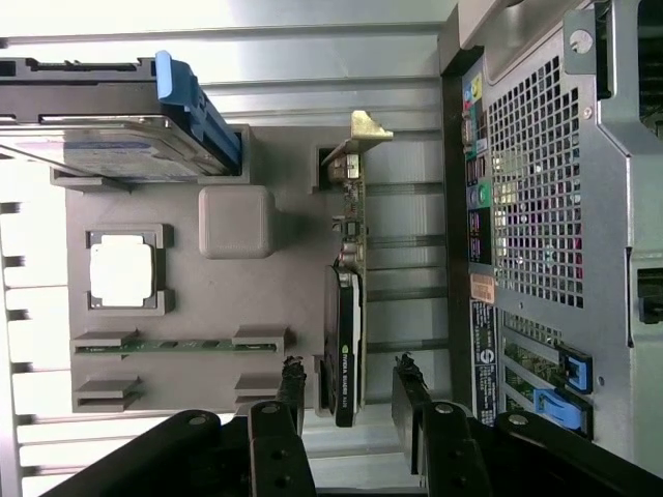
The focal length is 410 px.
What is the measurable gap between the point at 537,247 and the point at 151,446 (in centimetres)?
18.8

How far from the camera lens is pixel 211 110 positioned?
0.625ft

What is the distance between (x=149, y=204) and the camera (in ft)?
0.969

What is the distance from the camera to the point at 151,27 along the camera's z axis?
0.299 m

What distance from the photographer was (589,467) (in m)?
0.082

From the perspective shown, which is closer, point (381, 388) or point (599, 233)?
point (599, 233)

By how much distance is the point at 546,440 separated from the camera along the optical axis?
9.3 centimetres

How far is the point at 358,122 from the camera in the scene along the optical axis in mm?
179

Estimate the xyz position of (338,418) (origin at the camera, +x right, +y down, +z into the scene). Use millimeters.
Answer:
(4, 95, 234)

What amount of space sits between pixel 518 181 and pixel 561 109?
49 millimetres

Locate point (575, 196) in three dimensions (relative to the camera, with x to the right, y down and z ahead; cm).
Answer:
(10.4, -2.4, 17.1)

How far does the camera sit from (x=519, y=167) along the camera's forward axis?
21.7 cm

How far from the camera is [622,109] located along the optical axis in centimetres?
15.5

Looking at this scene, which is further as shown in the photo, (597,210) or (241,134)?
(241,134)

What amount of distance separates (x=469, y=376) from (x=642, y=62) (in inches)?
10.13

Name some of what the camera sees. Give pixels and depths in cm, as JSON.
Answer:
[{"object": "silver bracket", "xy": [370, 128], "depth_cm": 18.0}]

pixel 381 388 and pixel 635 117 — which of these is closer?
pixel 635 117

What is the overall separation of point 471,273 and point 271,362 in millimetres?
158
